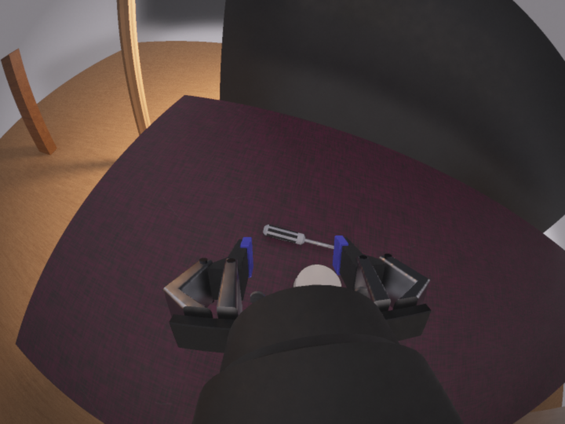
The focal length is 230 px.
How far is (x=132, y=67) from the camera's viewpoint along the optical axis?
0.893m

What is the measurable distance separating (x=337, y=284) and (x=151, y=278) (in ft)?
0.683

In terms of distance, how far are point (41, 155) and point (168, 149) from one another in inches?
100.92

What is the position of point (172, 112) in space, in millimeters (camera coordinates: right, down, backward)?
(-224, -201, -394)

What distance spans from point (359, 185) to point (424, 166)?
0.228 m

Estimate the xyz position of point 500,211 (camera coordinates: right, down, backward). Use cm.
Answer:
(61.3, -0.1, -43.2)

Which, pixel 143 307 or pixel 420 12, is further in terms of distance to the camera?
pixel 420 12

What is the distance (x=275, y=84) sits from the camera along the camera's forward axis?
606mm

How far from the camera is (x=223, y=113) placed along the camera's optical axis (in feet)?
1.356

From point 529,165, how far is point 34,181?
333.1cm

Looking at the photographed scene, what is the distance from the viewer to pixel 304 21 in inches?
17.27

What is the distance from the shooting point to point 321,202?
32.0cm

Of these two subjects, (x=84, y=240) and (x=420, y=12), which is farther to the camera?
(x=420, y=12)

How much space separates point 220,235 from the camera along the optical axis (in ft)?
0.864

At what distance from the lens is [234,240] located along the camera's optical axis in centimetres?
26.3

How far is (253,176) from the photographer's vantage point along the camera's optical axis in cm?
32.7

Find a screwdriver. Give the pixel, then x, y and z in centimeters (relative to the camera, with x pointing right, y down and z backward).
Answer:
(289,235), at (0.9, 2.8, -26.4)

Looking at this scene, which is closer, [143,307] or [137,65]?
[143,307]
